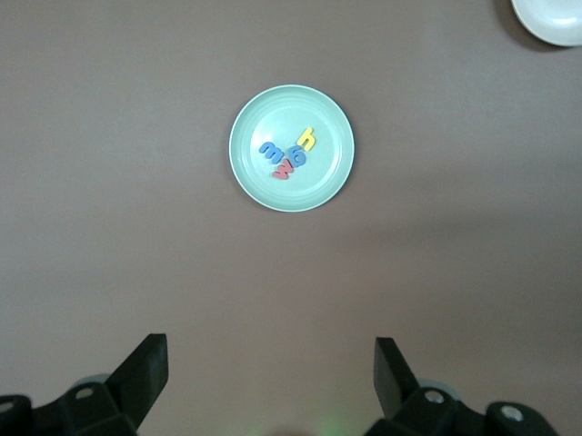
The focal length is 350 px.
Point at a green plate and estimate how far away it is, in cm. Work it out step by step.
Location: (291, 106)
Edge pixels: (291, 84), (291, 212)
Size in the image = 212 − 84 = 128 px
Real size ≈ 20.1 cm
Distance = focal length × real size ÷ size in the image = 350 × 20.1 ÷ 128 = 55.0 cm
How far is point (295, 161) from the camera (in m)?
0.582
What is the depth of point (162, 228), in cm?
61.7
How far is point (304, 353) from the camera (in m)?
0.660
